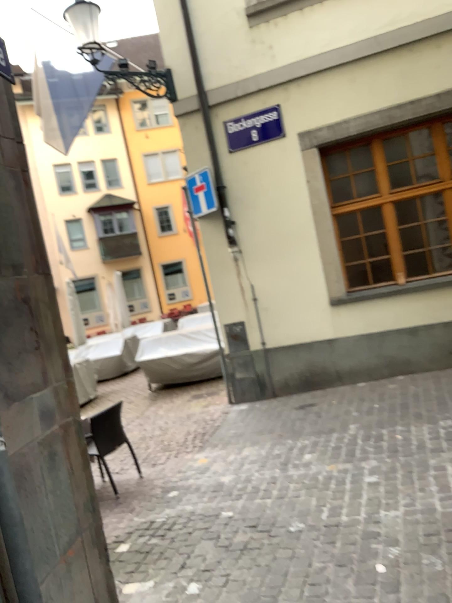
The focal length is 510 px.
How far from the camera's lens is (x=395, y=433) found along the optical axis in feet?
14.6

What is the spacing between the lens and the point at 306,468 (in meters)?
4.14

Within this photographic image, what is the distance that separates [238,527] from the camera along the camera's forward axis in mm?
3383

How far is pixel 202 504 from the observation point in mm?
3934

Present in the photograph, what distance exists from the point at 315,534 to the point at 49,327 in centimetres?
198

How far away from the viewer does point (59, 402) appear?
7.86ft

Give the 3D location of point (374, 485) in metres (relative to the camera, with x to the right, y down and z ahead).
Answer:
(1.03, 1.29, 3.54)

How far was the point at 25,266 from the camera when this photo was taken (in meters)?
2.35

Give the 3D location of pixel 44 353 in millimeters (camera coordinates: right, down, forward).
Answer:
(-850, 250, 2369)

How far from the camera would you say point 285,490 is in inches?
151

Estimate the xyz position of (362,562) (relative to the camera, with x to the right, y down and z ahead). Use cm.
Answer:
(71, 138, 266)

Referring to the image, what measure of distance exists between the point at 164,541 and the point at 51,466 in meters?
1.53

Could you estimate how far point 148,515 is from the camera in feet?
13.1

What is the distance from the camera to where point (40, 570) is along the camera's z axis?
203 centimetres
